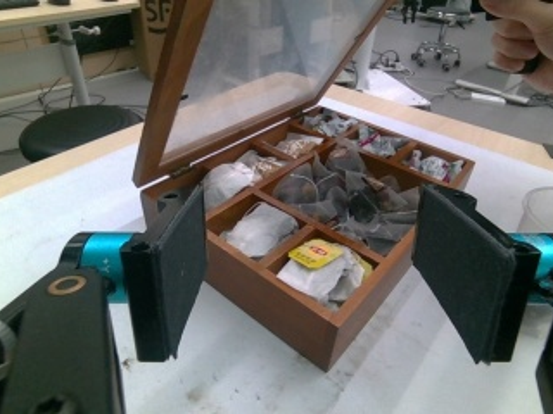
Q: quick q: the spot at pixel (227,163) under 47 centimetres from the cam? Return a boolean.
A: True
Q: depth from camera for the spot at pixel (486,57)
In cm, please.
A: Roughly 329.5 centimetres.
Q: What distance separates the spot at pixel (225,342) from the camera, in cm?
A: Roughly 25.8 centimetres.
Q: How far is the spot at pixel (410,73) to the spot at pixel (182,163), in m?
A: Roughly 3.002 metres.
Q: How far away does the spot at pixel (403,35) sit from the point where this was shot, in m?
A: Roughly 3.616 metres.
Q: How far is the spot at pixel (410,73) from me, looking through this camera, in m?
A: Roughly 2.919 metres.
